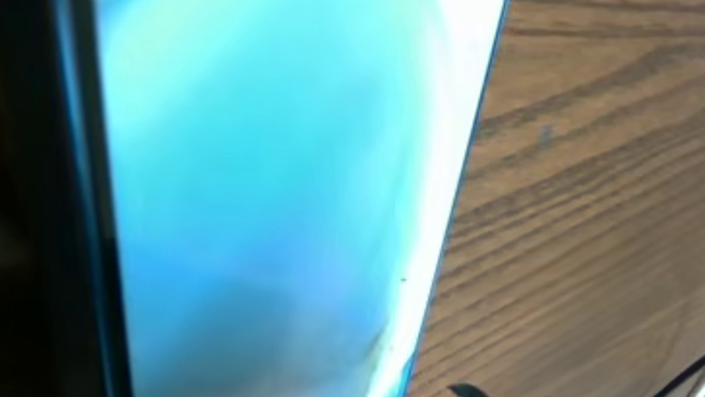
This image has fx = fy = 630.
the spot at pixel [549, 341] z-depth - 8.1 inches
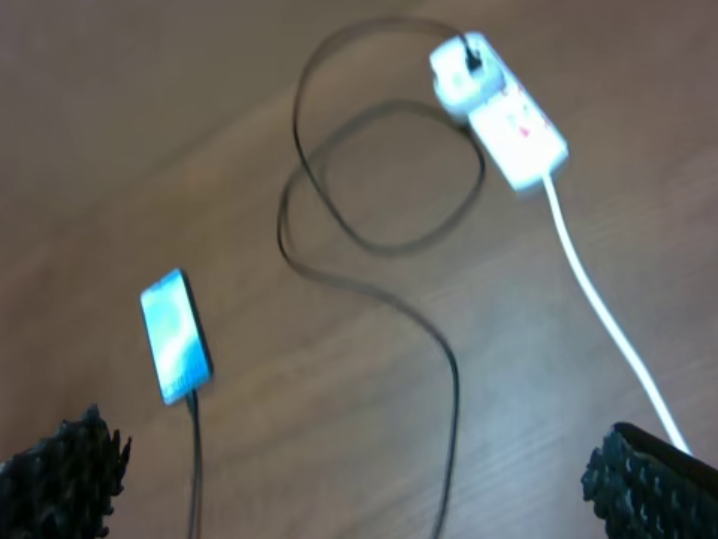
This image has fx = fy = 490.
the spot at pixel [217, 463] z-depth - 21.3 inches
